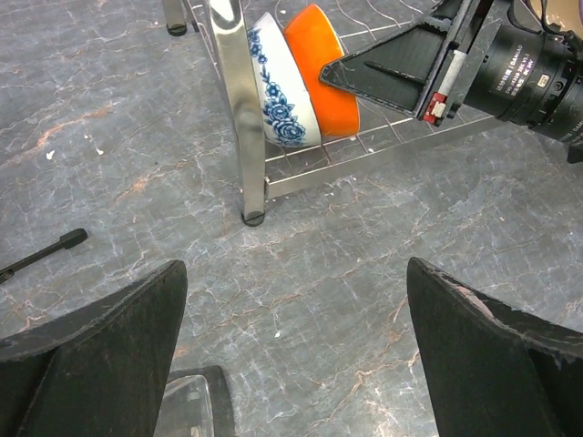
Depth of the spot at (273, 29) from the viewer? 0.294 metres
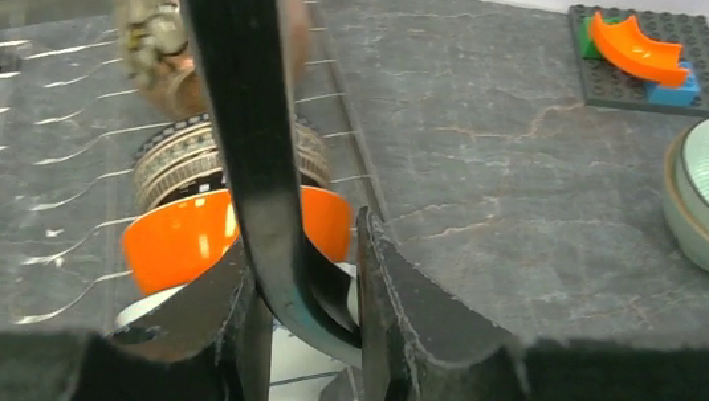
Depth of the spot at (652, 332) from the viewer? 0.376 metres
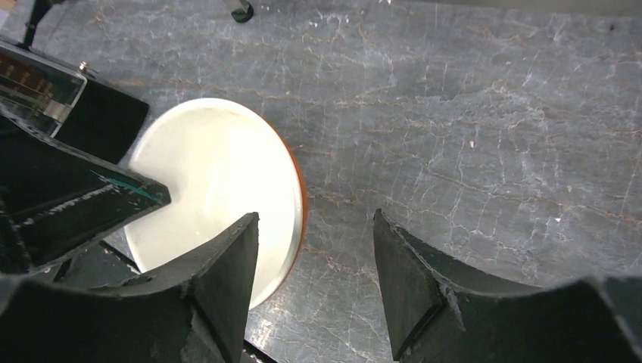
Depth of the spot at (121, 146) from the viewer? 0.344 metres
